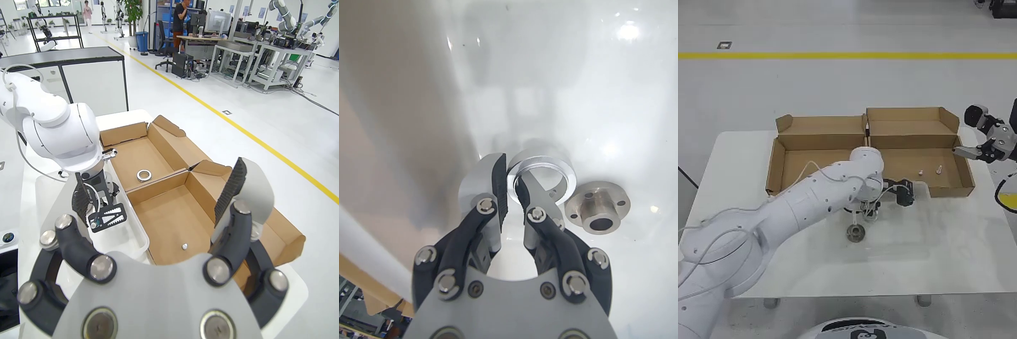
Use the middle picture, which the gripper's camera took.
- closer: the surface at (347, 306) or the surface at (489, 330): the surface at (489, 330)
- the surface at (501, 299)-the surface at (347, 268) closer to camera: the surface at (501, 299)
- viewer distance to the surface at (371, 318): 2640mm
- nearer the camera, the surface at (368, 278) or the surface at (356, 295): the surface at (368, 278)
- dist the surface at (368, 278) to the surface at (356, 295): 4220mm
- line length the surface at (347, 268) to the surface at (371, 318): 3953mm
